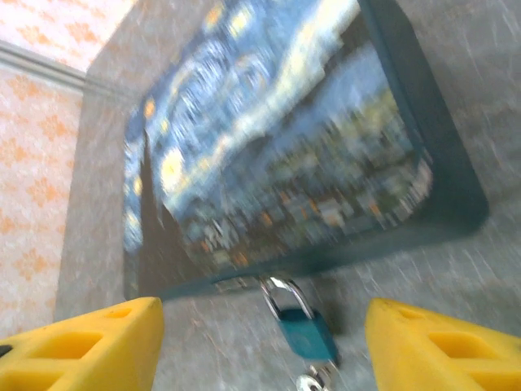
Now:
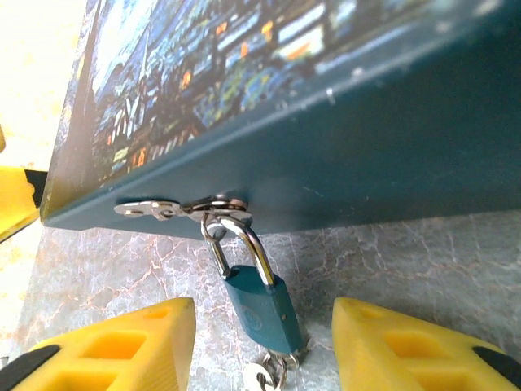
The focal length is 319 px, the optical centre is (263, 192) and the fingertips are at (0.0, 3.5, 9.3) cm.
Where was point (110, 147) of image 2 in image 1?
[209, 252]
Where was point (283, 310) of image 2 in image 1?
[323, 331]
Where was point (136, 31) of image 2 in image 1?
[209, 180]
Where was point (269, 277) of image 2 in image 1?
[310, 312]
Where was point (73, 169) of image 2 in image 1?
[164, 265]
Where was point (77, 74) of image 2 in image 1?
[135, 191]
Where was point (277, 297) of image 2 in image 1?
[318, 324]
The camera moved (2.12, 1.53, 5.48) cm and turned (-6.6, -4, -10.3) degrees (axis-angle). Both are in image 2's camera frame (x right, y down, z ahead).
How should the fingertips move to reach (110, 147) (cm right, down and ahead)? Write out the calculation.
Match in image 1: (209, 252)
Lens distortion: small
With the camera's turn undone = (209, 252) rotated by (6.6, 4, 10.3) degrees = (226, 206)
Parallax in x = 226 - 110 = 116 px
Pixels from centre = 226 - 263 = -37 px
Depth = (focal length × move right - pixels from centre × move ahead) / parallax = (319 × 2.12 - (-37) × 5.48) / 116 = (676.28 - (-202.76)) / 116 = 879.04 / 116 = 7.6 cm
Right of the camera = (x - centre x) × depth / focal length = (110 - 263) × 7.6 / 319 = -3.6 cm
Down from the camera = (y - centre y) × depth / focal length = (147 - 192) × 7.6 / 319 = -1.1 cm
From the fingertips = (right, down, depth) - fingertips = (-3.6, -1.1, 7.6) - (0.0, 3.5, 9.3) = (-3.6, -4.6, -1.7) cm
If I closed now, would that point be between the fingertips? no
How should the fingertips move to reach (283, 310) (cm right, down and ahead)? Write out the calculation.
Match in image 1: (323, 331)
Lens distortion: small
With the camera's turn undone = (323, 331) rotated by (6.6, 4, 10.3) degrees = (321, 301)
Parallax in x = 321 - 283 = 38 px
Pixels from centre = 321 - 263 = 58 px
Depth = (focal length × move right - pixels from centre × move ahead) / parallax = (319 × 2.12 - 58 × 5.48) / 38 = (676.28 - 317.84) / 38 = 358.44 / 38 = 9.4 cm
Right of the camera = (x - centre x) × depth / focal length = (283 - 263) × 9.4 / 319 = 0.6 cm
Down from the camera = (y - centre y) × depth / focal length = (310 - 192) × 9.4 / 319 = 3.5 cm
From the fingertips = (right, down, depth) - fingertips = (0.6, 3.5, 9.4) - (0.0, 3.5, 9.3) = (0.6, 0.0, 0.1) cm
If I closed now, would that point be between the fingertips? yes
